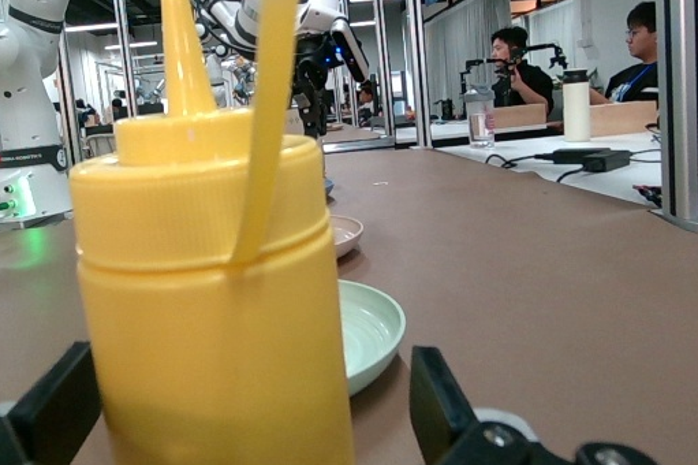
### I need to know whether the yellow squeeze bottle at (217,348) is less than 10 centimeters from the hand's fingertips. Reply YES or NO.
YES

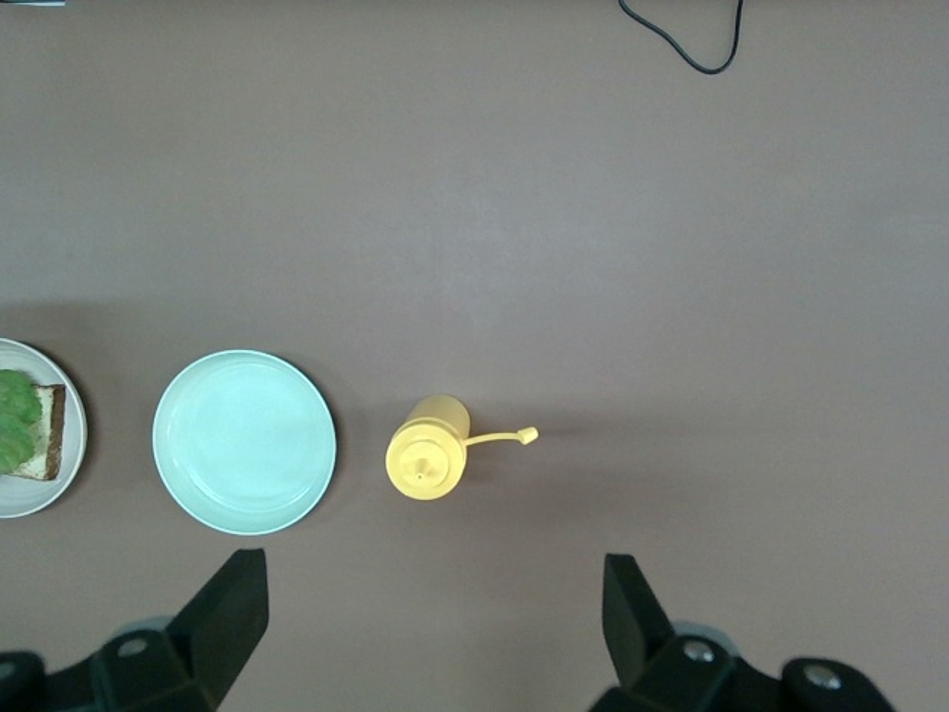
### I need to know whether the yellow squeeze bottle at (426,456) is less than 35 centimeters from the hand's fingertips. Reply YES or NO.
YES

